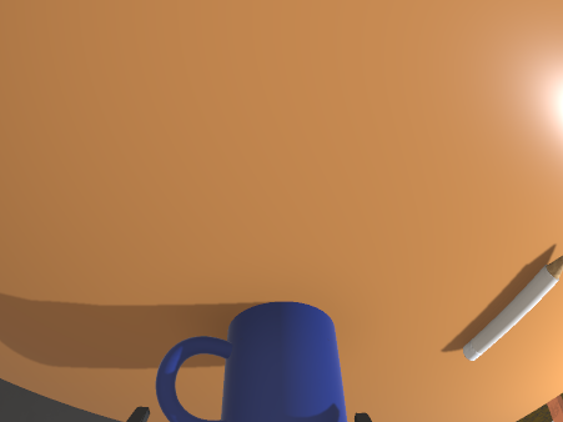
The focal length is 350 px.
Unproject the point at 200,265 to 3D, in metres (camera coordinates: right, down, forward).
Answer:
(-0.040, 0.027, 0.171)

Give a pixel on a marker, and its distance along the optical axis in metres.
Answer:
(516,309), 0.192 metres

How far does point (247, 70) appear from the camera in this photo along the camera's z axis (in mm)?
117

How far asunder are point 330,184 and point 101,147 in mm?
96

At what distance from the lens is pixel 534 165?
0.141 meters

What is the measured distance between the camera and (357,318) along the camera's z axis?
0.202 meters

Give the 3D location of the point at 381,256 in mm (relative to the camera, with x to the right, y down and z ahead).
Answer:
(50, 22, 172)

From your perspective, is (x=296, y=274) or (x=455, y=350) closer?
(x=296, y=274)

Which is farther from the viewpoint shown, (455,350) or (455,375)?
(455,375)

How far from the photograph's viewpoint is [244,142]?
0.440 feet

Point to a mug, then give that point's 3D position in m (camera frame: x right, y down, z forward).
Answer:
(270,393), at (-0.004, 0.082, 0.145)

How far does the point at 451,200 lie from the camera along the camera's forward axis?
6.01 inches

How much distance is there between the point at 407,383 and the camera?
26.3 cm

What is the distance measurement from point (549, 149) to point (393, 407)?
272mm

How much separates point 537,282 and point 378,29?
0.594ft

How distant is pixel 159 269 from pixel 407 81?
0.473ft

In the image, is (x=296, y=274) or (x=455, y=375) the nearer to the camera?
(x=296, y=274)

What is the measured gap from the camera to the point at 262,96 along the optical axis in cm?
12.4

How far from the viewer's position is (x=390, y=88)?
0.122m
